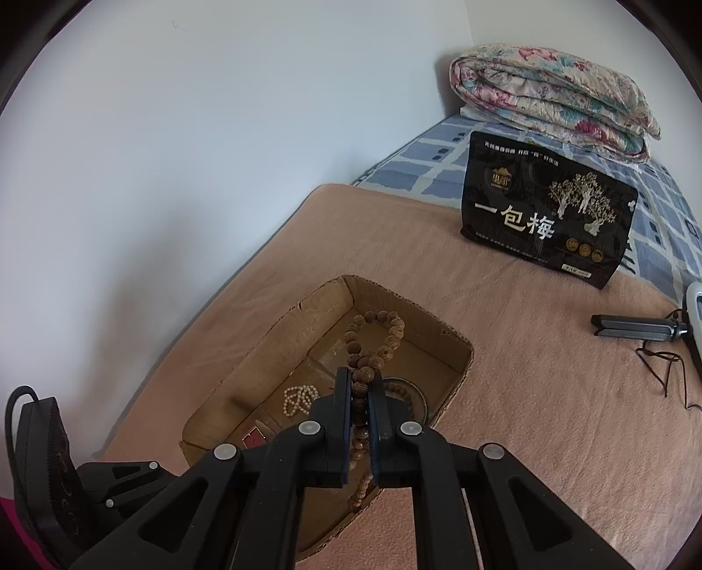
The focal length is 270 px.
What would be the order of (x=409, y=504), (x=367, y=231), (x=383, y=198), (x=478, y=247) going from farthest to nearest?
(x=383, y=198), (x=367, y=231), (x=478, y=247), (x=409, y=504)

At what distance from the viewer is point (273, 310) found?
14.12 inches

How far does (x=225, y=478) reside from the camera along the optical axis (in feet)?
0.178

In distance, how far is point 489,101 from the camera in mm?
596

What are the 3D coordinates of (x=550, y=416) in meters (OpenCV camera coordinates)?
(0.196, 0.112, 0.198)

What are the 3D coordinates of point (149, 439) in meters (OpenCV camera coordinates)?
(-0.301, 0.201, 0.276)

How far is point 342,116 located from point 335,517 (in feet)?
2.120

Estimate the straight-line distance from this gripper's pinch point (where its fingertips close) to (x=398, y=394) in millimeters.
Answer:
139

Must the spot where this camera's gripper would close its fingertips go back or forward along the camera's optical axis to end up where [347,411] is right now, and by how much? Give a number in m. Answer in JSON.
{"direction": "back", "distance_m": 0.040}

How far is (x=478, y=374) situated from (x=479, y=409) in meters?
0.037

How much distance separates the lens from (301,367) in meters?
0.297

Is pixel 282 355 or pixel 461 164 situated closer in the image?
pixel 282 355

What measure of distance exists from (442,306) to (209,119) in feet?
1.357

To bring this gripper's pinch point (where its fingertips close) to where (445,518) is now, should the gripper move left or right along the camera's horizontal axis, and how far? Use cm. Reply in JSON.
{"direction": "right", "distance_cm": 1.9}

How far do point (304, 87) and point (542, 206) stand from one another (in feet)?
1.425

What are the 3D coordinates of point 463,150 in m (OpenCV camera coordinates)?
(0.281, -0.393, 0.567)

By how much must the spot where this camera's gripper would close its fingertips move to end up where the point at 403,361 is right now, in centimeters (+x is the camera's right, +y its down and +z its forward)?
(5.1, 2.2, 14.4)

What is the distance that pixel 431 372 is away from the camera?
25.8 cm

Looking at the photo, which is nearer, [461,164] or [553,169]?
[553,169]

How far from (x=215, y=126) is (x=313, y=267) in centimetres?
27.1

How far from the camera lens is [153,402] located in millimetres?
312

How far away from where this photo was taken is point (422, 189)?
0.476 m

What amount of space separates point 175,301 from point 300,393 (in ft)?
0.879

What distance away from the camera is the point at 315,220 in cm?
45.3

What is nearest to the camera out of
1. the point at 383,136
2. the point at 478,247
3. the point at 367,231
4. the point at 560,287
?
the point at 560,287

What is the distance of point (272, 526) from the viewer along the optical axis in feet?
0.133

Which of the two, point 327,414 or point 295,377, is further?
point 295,377
